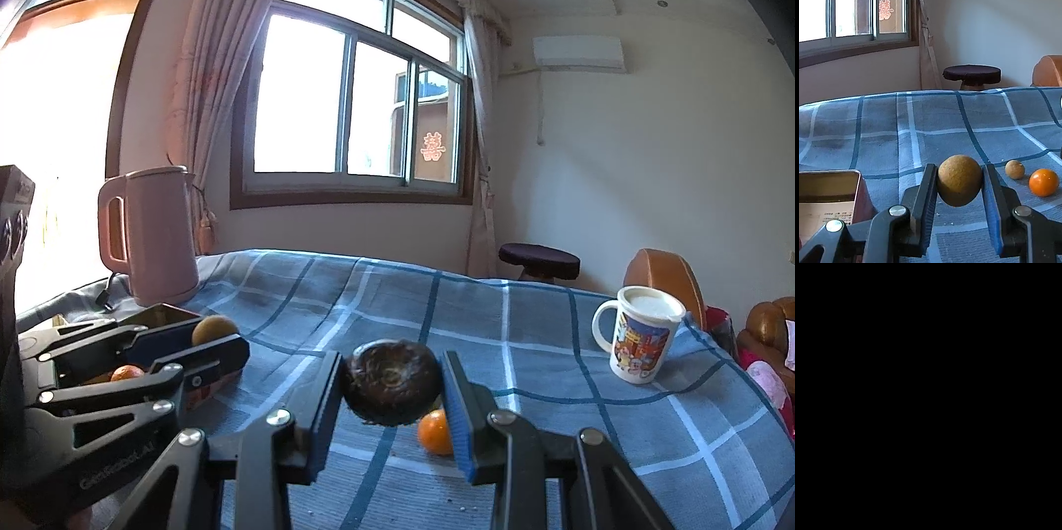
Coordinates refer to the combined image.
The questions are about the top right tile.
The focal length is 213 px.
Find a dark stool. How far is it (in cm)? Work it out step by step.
Pixel: (972, 74)
Endpoints: (943, 77), (1001, 77)
Apparent size = 1001 - 943 = 58 px
Actual size ≈ 60.6 cm
Distance from the camera = focal length × actual size / apparent size = 213 × 60.6 / 58 = 222.5 cm
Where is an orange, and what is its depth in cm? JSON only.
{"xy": [1043, 182], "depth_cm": 22.5}
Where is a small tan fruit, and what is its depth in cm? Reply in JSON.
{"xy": [1015, 169], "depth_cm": 26.6}
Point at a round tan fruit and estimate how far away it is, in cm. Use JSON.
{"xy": [960, 190], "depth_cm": 10.3}
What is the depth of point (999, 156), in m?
0.33
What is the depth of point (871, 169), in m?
0.29
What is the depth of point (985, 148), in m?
0.35
